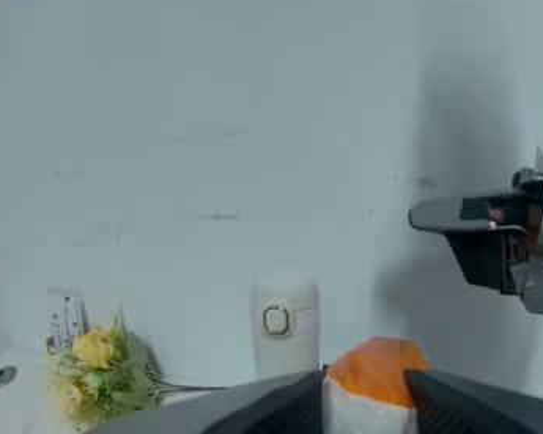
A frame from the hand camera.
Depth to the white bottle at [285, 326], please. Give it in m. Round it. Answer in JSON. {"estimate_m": 0.18}
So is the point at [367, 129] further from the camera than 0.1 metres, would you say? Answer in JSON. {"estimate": true}
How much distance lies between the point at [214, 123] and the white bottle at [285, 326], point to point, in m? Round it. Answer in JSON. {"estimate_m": 0.25}
